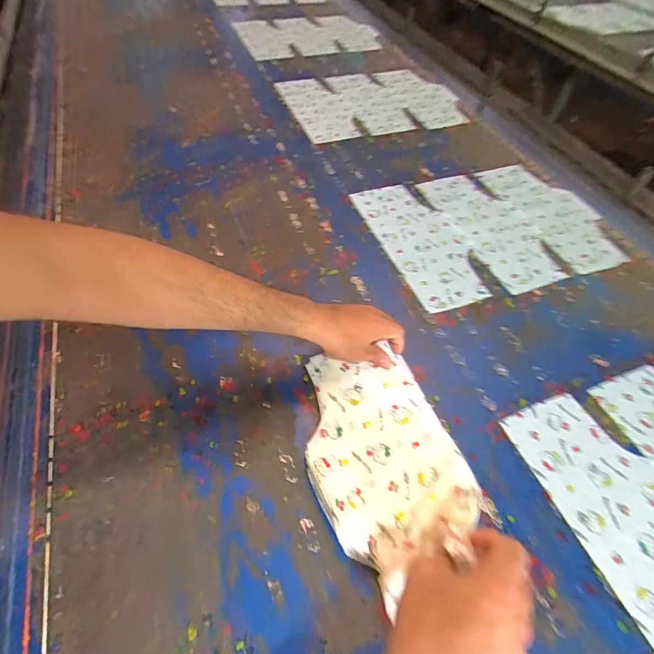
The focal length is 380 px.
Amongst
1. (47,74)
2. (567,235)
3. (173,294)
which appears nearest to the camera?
(173,294)

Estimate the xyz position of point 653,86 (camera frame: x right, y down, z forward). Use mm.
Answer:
(1060, -781, 1241)

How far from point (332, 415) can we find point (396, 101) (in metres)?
0.872

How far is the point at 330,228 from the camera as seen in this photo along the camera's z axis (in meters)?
0.717

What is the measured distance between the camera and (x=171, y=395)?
504 millimetres

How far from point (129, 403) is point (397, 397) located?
1.136ft

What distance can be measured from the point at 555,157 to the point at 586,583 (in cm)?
86.8

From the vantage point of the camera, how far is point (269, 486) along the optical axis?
1.452 feet

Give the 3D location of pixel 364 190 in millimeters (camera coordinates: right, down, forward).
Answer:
(76, -281, 786)

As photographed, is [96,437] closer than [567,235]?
Yes

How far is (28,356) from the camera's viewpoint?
20.70 inches

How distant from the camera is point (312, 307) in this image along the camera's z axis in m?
0.456

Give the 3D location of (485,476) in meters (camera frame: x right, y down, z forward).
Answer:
(0.189, 0.178, 0.454)

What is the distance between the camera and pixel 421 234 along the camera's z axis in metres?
0.707

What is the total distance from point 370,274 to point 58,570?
54.6cm

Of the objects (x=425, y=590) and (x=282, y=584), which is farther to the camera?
(x=282, y=584)

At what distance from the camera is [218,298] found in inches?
15.22

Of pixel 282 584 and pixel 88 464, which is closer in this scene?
pixel 282 584

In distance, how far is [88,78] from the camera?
3.316ft

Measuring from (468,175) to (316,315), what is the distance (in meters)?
0.581

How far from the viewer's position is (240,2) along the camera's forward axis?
1.427 metres

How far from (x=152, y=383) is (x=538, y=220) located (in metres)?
0.739

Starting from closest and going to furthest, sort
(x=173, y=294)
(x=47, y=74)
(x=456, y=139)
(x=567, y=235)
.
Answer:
(x=173, y=294), (x=567, y=235), (x=456, y=139), (x=47, y=74)
